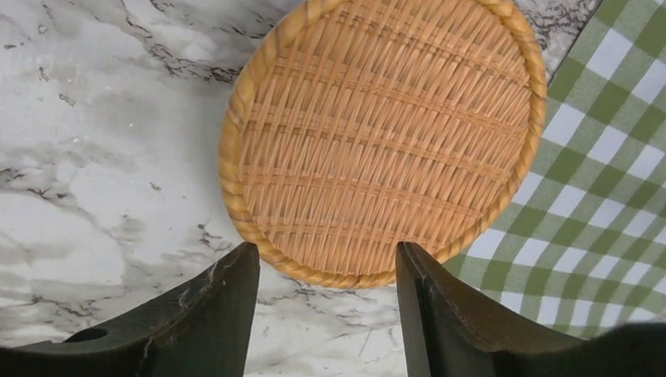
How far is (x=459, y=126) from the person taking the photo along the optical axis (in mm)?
241

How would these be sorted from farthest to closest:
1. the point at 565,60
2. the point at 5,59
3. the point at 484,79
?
the point at 565,60 > the point at 484,79 > the point at 5,59

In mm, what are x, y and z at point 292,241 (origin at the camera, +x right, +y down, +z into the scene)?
(-22, 29, 238)

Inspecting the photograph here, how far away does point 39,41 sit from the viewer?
0.175m

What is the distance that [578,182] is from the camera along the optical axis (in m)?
0.308

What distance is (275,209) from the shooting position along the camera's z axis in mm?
226

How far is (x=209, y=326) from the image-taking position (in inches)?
3.66

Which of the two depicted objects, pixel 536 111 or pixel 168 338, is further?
pixel 536 111

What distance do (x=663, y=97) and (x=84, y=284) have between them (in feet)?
1.248

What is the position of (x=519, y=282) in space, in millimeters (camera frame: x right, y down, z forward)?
(150, 75, 342)

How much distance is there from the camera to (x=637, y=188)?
331 mm

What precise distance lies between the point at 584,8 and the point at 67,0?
25.2cm

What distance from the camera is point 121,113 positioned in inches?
7.78

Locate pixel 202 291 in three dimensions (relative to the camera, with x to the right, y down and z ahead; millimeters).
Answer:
(-29, 23, 98)

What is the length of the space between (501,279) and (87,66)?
0.300 m

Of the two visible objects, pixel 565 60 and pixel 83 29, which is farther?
pixel 565 60

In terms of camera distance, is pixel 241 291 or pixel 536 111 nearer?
pixel 241 291

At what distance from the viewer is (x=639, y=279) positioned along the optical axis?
1.321ft

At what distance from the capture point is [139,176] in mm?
215

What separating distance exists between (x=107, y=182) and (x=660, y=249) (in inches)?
17.78

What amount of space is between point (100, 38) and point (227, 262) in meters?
0.119

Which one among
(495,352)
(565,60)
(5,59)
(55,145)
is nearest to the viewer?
(495,352)

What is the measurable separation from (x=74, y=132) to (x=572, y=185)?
308 millimetres
